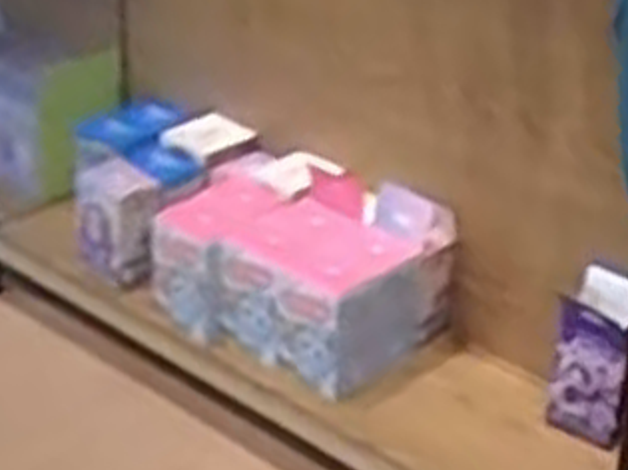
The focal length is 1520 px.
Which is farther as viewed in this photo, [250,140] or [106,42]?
[106,42]

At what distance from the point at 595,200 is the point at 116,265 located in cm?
76.3

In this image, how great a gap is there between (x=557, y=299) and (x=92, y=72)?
1.016 metres

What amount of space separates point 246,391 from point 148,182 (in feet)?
1.311

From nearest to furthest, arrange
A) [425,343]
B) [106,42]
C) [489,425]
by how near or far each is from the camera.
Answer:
1. [489,425]
2. [425,343]
3. [106,42]

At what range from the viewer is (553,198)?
200.7cm

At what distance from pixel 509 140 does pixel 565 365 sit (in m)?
0.322

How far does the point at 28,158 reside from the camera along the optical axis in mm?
2668

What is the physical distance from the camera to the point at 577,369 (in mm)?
1956

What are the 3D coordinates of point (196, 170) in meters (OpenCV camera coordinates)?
(-0.181, -0.100, 2.343)

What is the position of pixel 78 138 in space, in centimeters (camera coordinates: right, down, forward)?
(-38.6, -15.8, 249.6)

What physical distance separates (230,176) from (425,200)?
1.026 feet

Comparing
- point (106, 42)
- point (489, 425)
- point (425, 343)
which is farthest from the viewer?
point (106, 42)

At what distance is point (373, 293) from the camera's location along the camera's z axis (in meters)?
2.091

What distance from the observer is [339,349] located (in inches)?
82.22

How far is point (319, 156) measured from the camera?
7.514 feet

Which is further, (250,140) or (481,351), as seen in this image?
(250,140)

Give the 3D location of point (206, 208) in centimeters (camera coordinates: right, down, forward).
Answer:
(-16.2, -4.0, 228.2)

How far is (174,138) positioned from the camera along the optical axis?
2.387 meters

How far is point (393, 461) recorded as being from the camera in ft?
6.528

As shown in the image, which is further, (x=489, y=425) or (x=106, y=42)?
(x=106, y=42)

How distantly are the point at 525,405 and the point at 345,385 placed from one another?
273 millimetres

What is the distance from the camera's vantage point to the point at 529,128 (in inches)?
79.27
